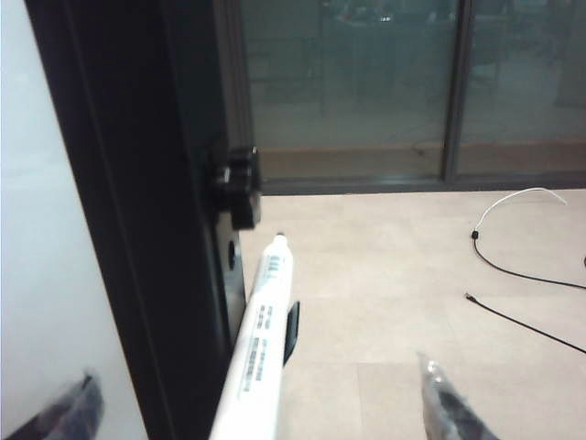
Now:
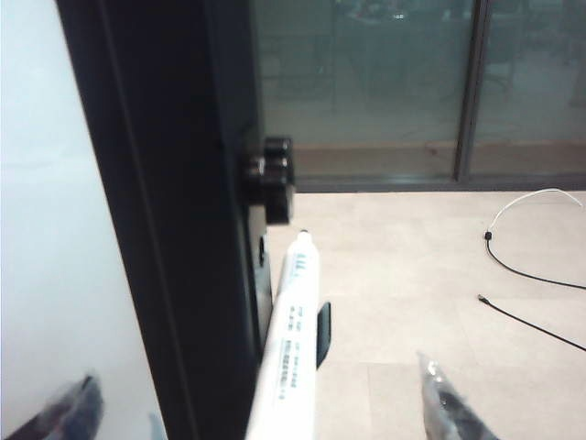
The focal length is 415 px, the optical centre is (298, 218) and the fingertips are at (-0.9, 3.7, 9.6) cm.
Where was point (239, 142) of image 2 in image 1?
[204, 155]
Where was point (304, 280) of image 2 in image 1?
[276, 281]
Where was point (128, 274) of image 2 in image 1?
[105, 279]
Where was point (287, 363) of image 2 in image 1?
[254, 359]
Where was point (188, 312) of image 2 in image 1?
[161, 312]
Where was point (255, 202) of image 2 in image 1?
[221, 209]
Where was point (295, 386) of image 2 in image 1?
[260, 379]
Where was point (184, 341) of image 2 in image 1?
[159, 339]
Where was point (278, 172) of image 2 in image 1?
[242, 181]
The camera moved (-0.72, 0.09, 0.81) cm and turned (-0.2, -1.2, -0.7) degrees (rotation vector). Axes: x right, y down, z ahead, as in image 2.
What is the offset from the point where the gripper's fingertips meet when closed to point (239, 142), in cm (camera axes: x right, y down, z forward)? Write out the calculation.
In image 1: (204, 155)
Lens distortion: small
Without the rotation = (204, 155) rotated by (0.2, 1.2, 0.7) degrees = (214, 153)
Disparity in x = 214 - 239 = -25 px
Pixels from centre = 214 - 298 = -84 px
Depth = (focal length · move right - pixels from centre · move ahead) / disparity = (415 · (-0.72) - (-84) · 0.81) / (-25) = (-298.8 - (-68.04)) / (-25) = -230.76 / (-25) = 9.2 cm
Right of the camera = (x - centre x) · depth / focal length = (239 - 298) · 9.2 / 415 = -1.3 cm
Down from the camera = (y - centre y) · depth / focal length = (142 - 218) · 9.2 / 415 = -1.7 cm
From the fingertips = (right, down, depth) - fingertips = (-1.3, -1.7, 9.2) - (-0.9, 3.7, 9.6) = (-0.4, -5.4, -0.4) cm
Between the fingers? no
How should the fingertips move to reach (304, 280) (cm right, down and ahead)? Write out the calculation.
In image 1: (276, 281)
Lens distortion: small
Without the rotation = (276, 281) rotated by (0.2, 1.2, 0.7) degrees = (284, 279)
Disparity in x = 284 - 304 = -20 px
Pixels from centre = 284 - 298 = -14 px
Depth = (focal length · move right - pixels from centre · move ahead) / disparity = (415 · (-0.72) - (-14) · 0.81) / (-20) = (-298.8 - (-11.34)) / (-20) = -287.46 / (-20) = 14.4 cm
Right of the camera = (x - centre x) · depth / focal length = (304 - 298) · 14.4 / 415 = 0.2 cm
Down from the camera = (y - centre y) · depth / focal length = (280 - 218) · 14.4 / 415 = 2.2 cm
From the fingertips = (right, down, depth) - fingertips = (0.2, 2.2, 14.4) - (-0.9, 3.7, 9.6) = (1.1, -1.5, 4.8) cm
Between the fingers? no
